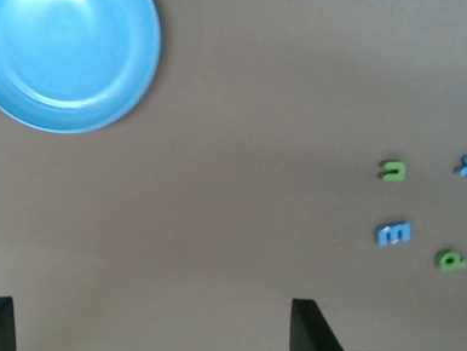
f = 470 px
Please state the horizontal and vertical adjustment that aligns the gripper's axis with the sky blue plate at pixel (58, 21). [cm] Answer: You'd move 11.7 cm to the left and 16.4 cm up.
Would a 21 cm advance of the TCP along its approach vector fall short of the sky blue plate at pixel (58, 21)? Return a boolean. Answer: true
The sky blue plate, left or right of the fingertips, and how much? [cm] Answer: Maybe 11.7 cm to the left.
